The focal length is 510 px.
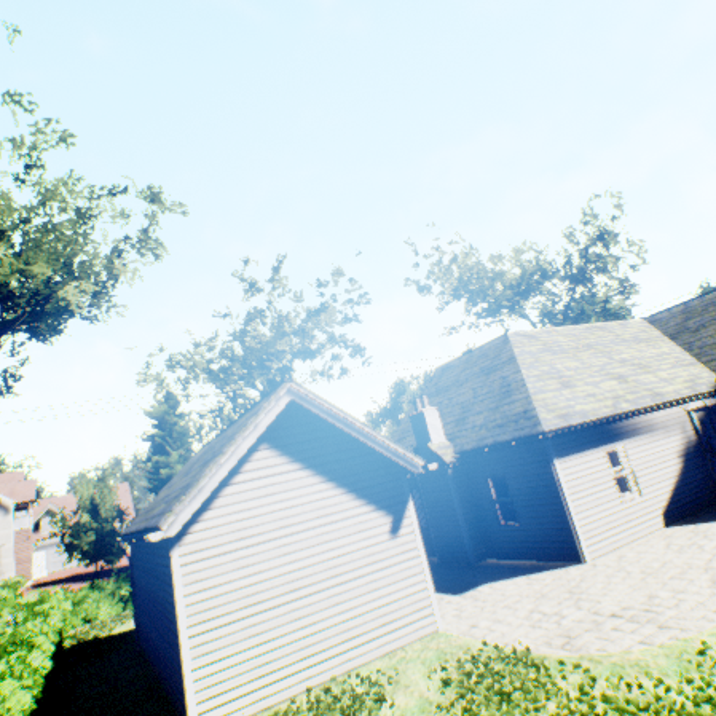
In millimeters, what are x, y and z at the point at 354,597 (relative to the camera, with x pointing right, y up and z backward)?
(-56, -4858, -10922)

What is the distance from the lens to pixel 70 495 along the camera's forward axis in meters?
62.5

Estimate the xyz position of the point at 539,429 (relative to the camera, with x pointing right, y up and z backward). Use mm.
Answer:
(5102, -1986, -14447)

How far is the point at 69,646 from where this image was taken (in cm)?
2002

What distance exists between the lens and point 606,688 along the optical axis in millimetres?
7372

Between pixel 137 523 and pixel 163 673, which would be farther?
pixel 137 523

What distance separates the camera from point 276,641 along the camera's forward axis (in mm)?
10050

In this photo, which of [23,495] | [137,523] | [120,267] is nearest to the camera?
[137,523]

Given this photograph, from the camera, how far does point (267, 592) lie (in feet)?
33.5

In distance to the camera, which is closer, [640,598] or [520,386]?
[640,598]

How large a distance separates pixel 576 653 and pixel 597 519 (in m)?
6.55

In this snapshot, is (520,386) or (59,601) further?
(59,601)

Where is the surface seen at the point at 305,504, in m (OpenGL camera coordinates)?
(-1.09, -3.04, -11.01)

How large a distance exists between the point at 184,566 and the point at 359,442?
14.2ft

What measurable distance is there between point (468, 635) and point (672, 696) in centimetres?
453

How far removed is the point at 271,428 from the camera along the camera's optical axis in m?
11.2

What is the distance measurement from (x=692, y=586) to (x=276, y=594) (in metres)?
8.08

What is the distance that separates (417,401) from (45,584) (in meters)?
42.5

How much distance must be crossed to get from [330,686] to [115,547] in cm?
2322

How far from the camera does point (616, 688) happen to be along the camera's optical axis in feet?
23.8

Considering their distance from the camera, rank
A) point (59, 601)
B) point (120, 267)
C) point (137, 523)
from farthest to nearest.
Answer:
1. point (120, 267)
2. point (59, 601)
3. point (137, 523)

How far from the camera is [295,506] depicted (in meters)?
10.9

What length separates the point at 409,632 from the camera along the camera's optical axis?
1121 centimetres
